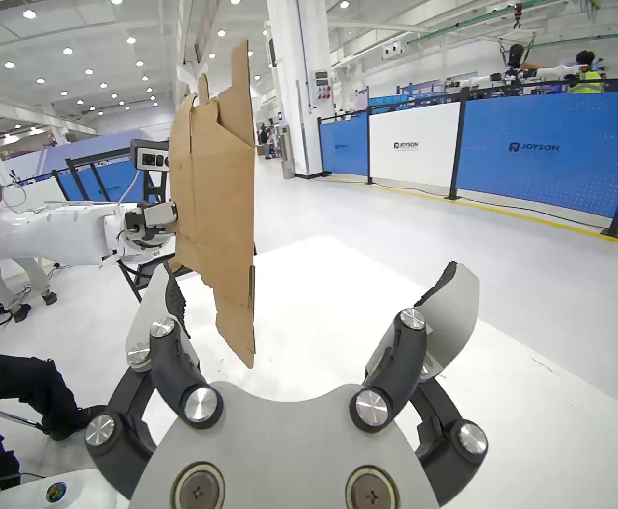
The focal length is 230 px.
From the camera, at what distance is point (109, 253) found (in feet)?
1.223

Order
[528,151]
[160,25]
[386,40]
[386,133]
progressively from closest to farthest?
1. [528,151]
2. [386,133]
3. [160,25]
4. [386,40]

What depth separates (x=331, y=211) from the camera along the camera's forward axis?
288.6 cm

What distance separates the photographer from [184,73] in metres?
4.794

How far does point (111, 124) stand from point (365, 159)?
579.0cm

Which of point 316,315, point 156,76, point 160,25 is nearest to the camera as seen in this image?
point 316,315

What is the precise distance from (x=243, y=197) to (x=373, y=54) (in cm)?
644.2

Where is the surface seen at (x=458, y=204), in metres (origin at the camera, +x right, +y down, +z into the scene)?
(1.774, -0.510, 2.414)

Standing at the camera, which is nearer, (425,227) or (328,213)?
(425,227)

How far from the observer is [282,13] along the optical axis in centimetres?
312.5

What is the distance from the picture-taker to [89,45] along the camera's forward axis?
11.981 feet

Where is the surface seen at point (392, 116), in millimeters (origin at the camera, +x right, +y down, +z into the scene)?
(1357, -1883, 3099)

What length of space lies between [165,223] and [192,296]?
1.169 feet

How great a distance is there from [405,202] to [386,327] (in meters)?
2.688

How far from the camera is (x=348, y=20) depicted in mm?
4203

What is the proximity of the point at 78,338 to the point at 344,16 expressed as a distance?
627.8 cm

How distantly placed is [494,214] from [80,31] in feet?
20.835

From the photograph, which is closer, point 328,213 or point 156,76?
point 328,213

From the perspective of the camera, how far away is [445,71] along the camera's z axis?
150.99 inches

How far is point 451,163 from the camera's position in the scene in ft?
8.393

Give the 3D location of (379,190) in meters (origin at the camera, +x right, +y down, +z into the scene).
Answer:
(1.217, -0.879, 3.311)

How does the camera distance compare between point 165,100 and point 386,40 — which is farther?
point 165,100

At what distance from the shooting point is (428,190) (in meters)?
3.026
